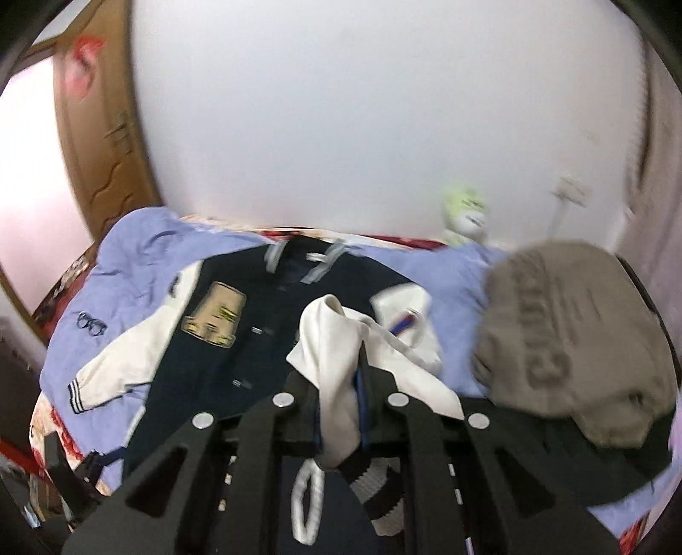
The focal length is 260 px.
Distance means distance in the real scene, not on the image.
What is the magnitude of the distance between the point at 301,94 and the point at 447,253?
2.107ft

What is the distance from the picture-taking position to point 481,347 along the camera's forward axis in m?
0.410

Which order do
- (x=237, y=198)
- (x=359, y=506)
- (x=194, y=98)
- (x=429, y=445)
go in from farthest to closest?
(x=237, y=198) → (x=194, y=98) → (x=359, y=506) → (x=429, y=445)

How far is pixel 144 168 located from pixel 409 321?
3.968 feet

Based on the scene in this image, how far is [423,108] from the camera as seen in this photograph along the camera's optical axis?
604 millimetres

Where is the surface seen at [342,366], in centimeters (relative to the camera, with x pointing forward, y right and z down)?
(9.8, 0.0, 3.2)

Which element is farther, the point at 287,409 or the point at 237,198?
the point at 237,198

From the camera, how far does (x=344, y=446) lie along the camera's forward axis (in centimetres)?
8.1

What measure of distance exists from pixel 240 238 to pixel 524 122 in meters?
0.903

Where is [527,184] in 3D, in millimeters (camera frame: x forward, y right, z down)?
(652, 610, -329)

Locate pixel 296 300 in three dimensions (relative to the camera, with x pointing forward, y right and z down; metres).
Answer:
(0.546, -0.094, 0.032)

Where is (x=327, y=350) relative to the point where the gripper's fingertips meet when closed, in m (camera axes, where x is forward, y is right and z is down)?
(-0.028, -0.006, -0.011)

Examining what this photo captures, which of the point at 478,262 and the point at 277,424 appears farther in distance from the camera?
the point at 478,262

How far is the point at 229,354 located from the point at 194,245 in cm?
34.4

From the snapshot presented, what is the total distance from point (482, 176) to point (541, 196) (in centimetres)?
23.8

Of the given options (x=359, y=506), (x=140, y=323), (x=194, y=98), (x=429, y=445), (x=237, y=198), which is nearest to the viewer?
(x=429, y=445)

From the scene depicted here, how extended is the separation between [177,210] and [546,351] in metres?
1.453

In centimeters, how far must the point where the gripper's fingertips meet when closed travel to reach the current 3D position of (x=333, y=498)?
29.3

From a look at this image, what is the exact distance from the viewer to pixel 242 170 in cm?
87.3

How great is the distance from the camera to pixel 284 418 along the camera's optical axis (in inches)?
2.93

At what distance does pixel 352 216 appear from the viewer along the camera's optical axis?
921mm

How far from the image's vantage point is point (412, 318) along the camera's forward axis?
41.2 centimetres

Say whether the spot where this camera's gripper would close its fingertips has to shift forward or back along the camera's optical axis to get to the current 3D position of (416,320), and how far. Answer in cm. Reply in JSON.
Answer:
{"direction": "forward", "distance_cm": 27.9}

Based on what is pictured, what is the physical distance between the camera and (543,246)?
1.530ft

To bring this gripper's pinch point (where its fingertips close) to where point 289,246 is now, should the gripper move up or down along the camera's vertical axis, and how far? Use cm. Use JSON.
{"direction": "up", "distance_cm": 12.3}

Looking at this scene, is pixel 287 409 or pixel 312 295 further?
pixel 312 295

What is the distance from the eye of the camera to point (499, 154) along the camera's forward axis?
24.61 inches
